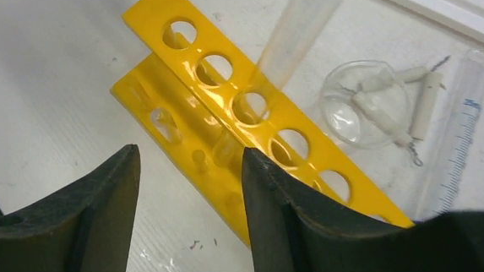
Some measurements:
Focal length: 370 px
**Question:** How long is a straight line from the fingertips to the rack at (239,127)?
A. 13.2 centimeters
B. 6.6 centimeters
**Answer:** B

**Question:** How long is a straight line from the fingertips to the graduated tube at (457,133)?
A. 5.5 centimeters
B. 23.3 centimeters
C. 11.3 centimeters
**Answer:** B

